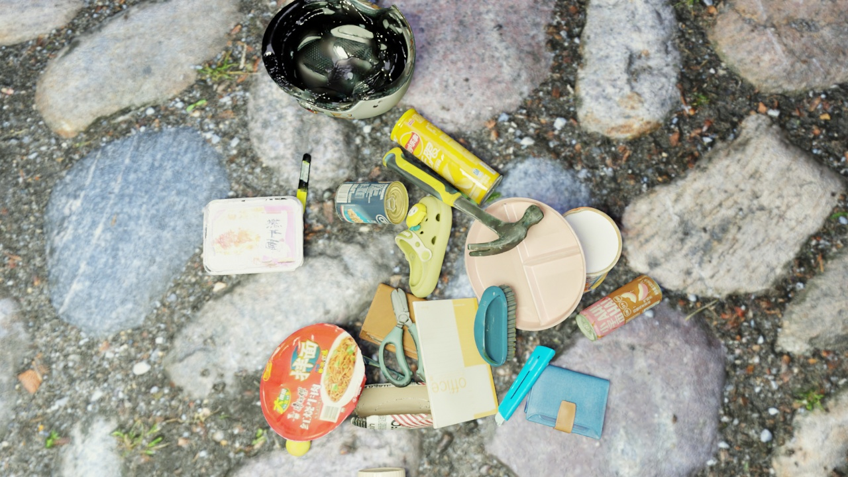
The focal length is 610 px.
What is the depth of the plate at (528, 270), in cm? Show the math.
Edges: (525, 198), (525, 330)
True size across the view ≈ 22.5 cm
Size in pixels = 330 − 198 = 132 px
Depth = focal length × true size ÷ size in pixels = 610 × 22.5 ÷ 132 = 104.0 cm
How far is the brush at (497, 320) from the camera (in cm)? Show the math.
Edges: (495, 286), (494, 366)
True size across the view ≈ 13.7 cm
Size in pixels = √((495 − 494)² + (366 − 286)²) = 80 px
Depth = focal length × true size ÷ size in pixels = 610 × 13.7 ÷ 80 = 104.5 cm
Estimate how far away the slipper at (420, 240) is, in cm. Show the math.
Edges: (436, 197), (411, 293)
True size across the view ≈ 17.4 cm
Size in pixels = √((436 − 411)² + (293 − 197)²) = 99 px
Depth = focal length × true size ÷ size in pixels = 610 × 17.4 ÷ 99 = 107.2 cm
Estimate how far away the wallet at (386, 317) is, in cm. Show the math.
Edges: (359, 334), (417, 357)
True size across the view ≈ 11.0 cm
Size in pixels = √((417 − 359)² + (357 − 334)²) = 62 px
Depth = focal length × true size ÷ size in pixels = 610 × 11.0 ÷ 62 = 108.2 cm
